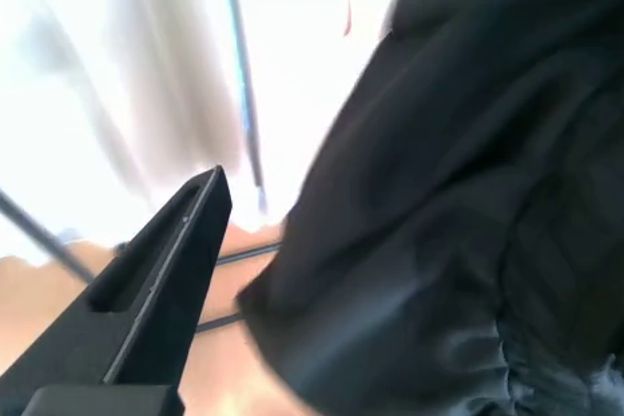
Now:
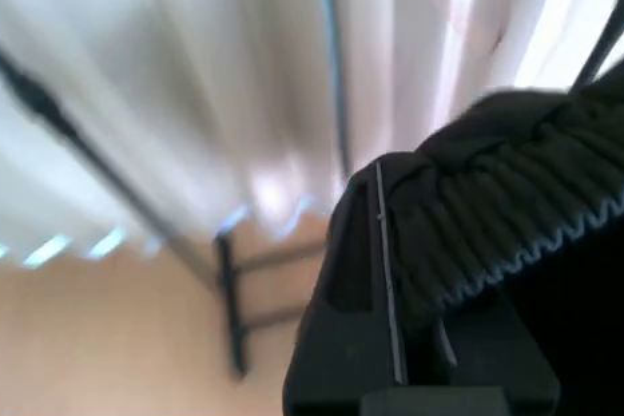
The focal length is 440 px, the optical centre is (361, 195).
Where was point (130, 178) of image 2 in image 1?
[11, 186]
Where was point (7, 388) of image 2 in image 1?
out of view
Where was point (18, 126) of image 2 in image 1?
out of view
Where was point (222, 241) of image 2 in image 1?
[123, 255]
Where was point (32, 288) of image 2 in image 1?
out of view
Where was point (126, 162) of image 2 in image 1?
[5, 168]
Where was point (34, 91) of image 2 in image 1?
out of view
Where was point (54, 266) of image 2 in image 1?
out of view
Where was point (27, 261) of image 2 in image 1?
out of view
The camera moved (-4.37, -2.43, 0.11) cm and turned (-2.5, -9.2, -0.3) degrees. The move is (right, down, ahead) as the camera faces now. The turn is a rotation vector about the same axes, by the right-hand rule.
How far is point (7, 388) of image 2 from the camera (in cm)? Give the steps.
In image 1: out of view, so can't triangulate
Estimated depth ~ 109.7 cm
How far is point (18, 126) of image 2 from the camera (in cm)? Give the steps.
In image 1: out of view, so can't triangulate
Estimated depth ~ 79.0 cm
